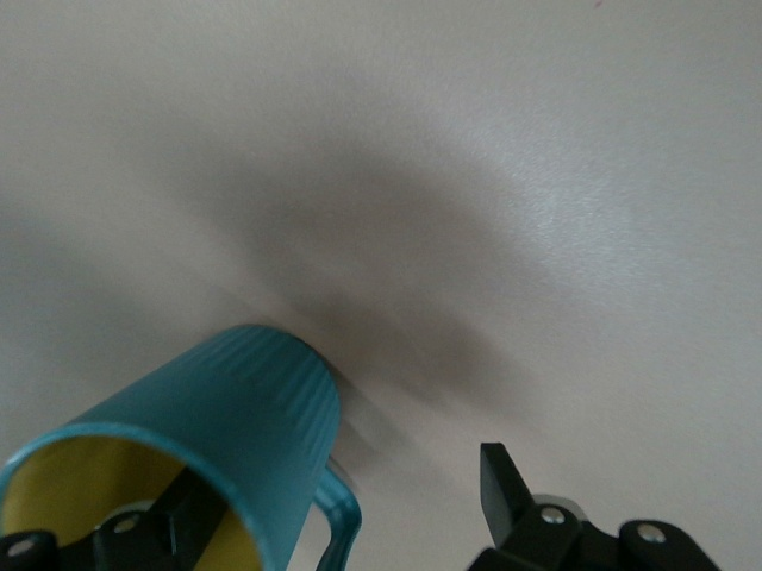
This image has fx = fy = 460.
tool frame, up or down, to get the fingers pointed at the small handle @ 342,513 down
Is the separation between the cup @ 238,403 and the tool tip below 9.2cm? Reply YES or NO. YES
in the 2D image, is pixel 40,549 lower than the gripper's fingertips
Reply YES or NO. YES
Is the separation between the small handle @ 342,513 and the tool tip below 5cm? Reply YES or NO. NO
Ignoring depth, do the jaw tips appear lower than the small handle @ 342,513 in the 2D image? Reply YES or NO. NO
